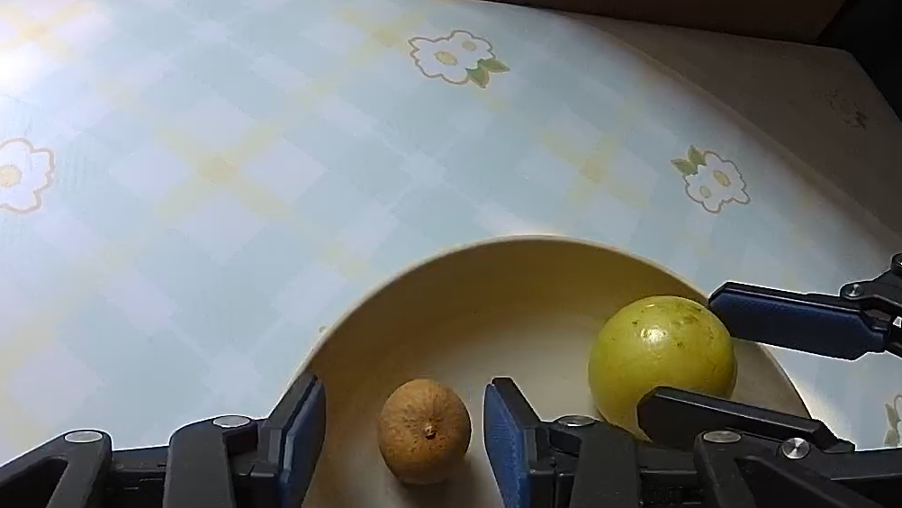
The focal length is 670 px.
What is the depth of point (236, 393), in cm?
18.7
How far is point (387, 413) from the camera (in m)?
0.170
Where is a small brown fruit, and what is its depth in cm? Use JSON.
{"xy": [425, 430], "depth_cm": 16.5}
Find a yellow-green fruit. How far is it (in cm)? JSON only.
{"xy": [650, 344], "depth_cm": 18.6}
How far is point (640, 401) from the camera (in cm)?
18.4
